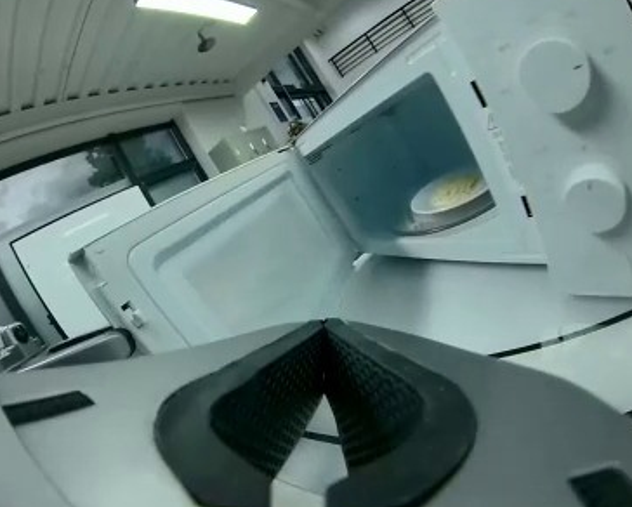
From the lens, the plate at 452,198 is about 33.3 centimetres away.
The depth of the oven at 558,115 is 9.8 centimetres.
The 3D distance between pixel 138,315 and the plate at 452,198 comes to 43.8 centimetres.
